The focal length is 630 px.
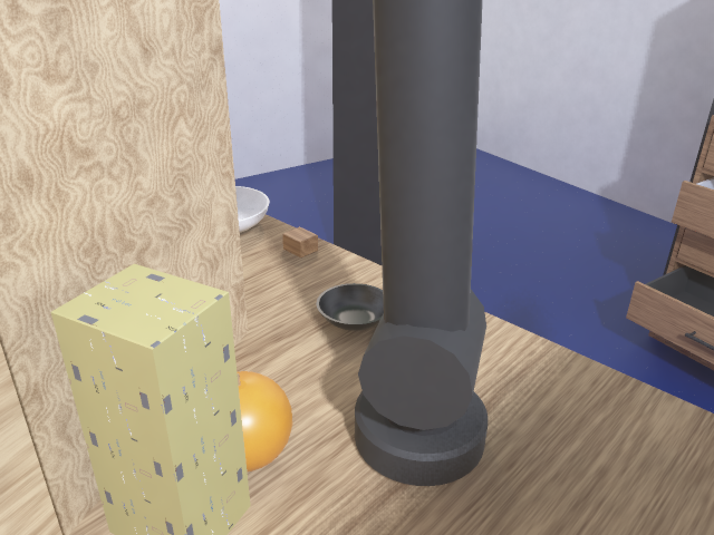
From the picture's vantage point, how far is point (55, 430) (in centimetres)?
42.4

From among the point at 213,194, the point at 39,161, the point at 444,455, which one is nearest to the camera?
the point at 39,161

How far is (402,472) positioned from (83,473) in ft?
0.782

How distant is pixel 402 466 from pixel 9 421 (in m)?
0.275

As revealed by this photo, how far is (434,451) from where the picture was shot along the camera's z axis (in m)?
0.484

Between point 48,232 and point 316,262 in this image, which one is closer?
point 48,232

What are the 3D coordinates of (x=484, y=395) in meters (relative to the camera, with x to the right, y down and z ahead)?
(0.121, 0.121, 0.596)

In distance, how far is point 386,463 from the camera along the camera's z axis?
49.5cm

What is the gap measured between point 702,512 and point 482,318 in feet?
0.724

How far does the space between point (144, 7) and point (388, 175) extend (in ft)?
0.686

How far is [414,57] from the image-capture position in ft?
1.195

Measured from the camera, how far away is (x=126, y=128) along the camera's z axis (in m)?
0.440

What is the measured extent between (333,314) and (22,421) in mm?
371

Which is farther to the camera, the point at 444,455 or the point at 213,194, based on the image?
the point at 213,194

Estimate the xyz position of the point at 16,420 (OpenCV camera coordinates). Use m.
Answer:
(-0.205, 0.092, 0.377)

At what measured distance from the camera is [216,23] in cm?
52.5

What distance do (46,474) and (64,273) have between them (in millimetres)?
138

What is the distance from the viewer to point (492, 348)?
2.172 feet

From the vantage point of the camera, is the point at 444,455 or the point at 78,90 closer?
the point at 78,90

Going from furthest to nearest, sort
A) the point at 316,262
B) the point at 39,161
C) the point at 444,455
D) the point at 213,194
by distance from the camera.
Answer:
the point at 316,262, the point at 213,194, the point at 444,455, the point at 39,161

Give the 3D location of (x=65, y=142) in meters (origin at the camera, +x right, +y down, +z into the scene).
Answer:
(-0.181, -0.078, 0.389)

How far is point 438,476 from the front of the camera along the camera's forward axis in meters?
0.490

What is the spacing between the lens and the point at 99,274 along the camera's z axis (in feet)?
1.443
